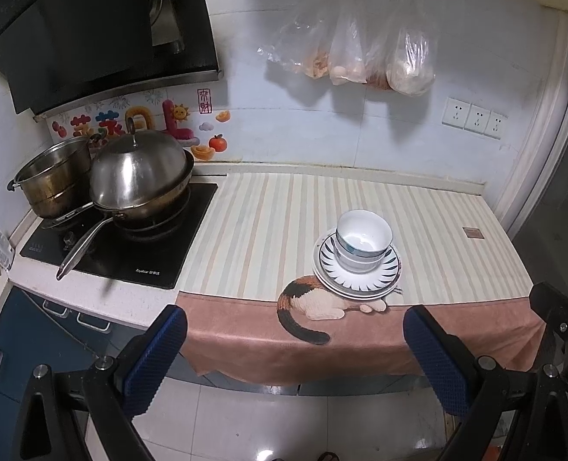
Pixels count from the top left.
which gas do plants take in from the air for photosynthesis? plants take in carbon dioxide.
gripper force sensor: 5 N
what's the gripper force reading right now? the gripper force sensor reads 5 N.
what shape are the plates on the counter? they're round.
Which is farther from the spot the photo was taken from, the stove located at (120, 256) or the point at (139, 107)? point at (139, 107)
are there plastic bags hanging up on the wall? yes, a few clear bags are hanging near the top.
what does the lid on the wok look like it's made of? it looks like shiny metal, probably stainless steel.
